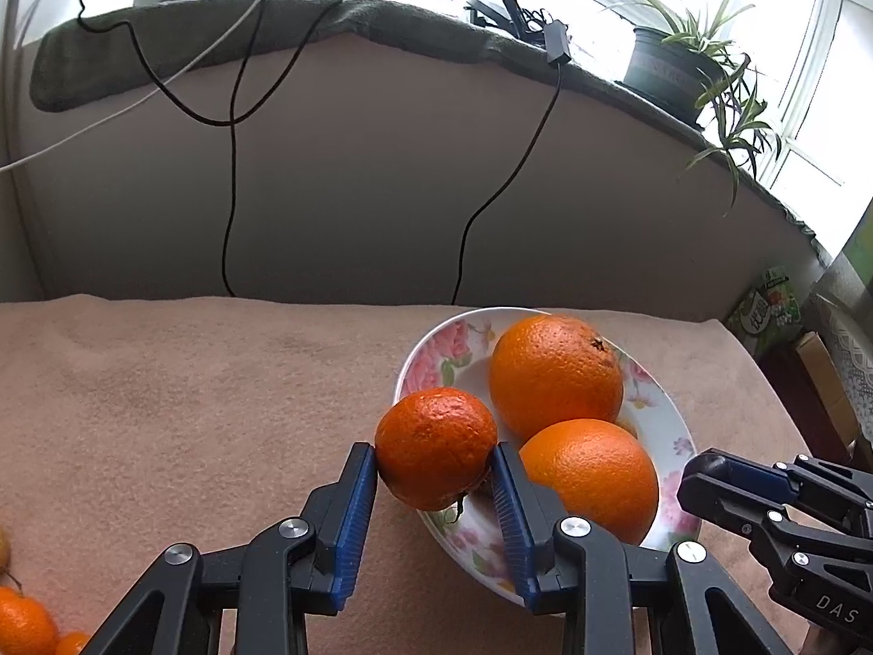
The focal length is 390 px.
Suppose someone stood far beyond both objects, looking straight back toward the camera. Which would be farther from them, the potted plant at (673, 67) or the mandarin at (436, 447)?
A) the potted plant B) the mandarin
B)
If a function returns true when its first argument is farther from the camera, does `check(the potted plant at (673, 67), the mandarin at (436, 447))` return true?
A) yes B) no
A)
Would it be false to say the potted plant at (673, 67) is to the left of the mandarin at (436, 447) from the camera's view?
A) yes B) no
A)
